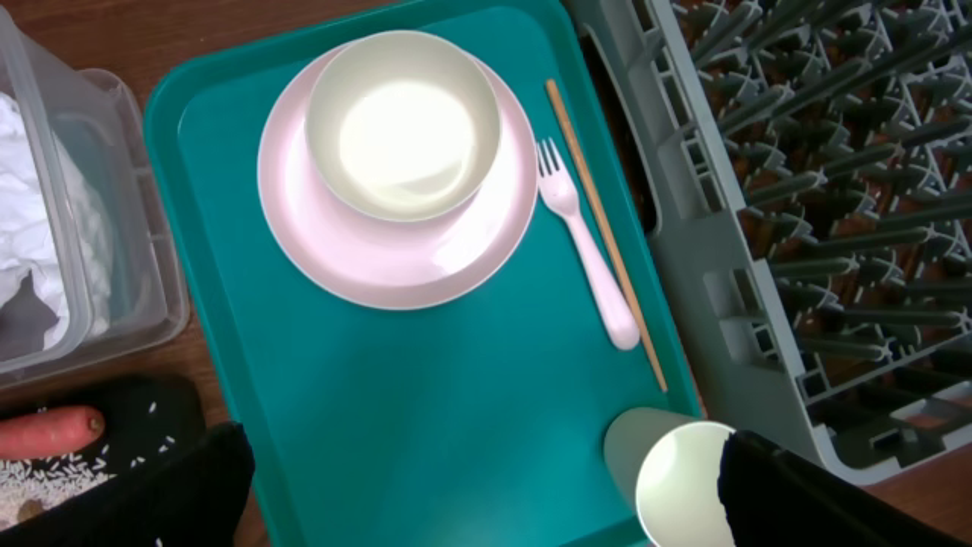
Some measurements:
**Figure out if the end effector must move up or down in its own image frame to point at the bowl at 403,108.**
up

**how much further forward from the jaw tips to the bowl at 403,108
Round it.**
~11 in

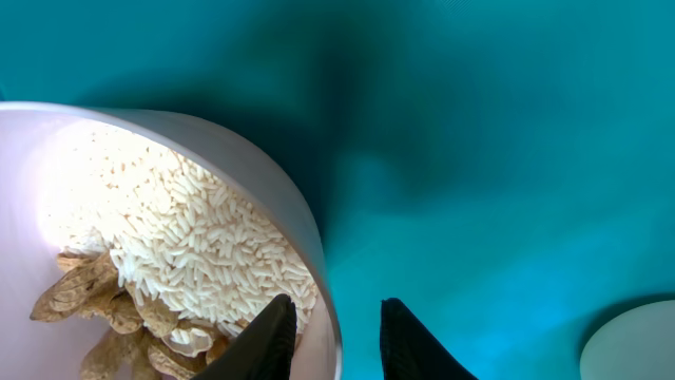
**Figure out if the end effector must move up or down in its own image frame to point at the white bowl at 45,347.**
down

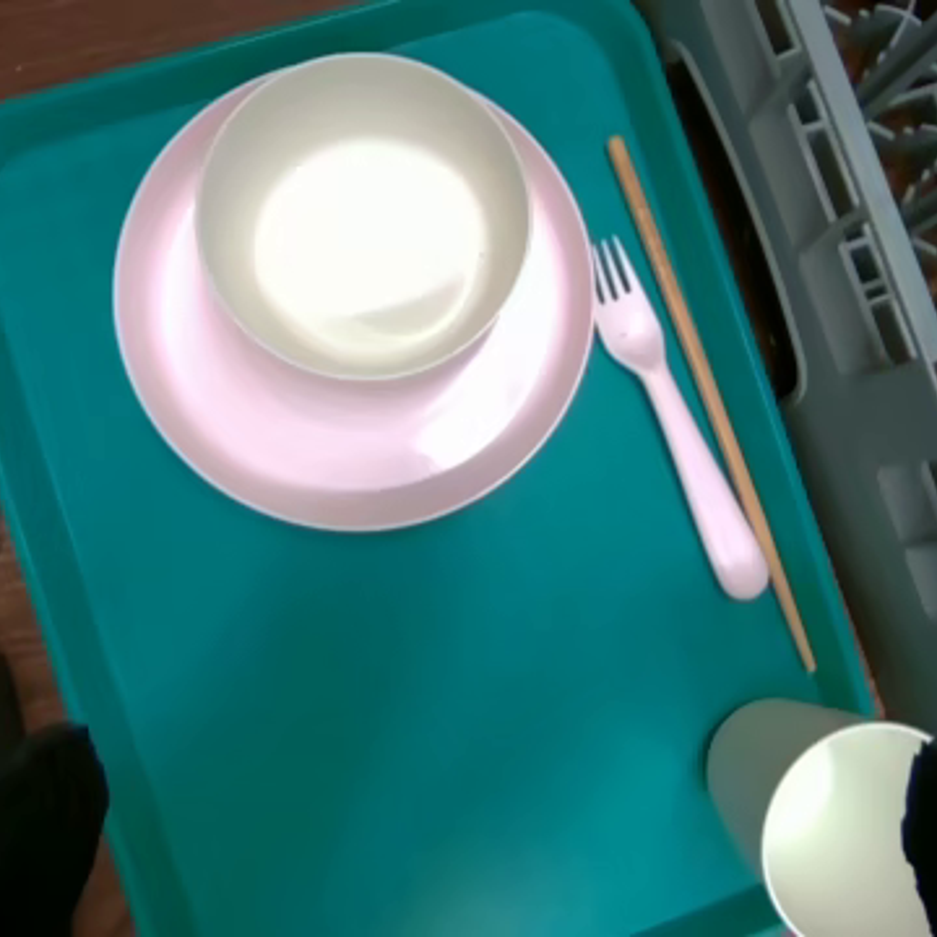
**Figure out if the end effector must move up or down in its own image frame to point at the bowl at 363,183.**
up

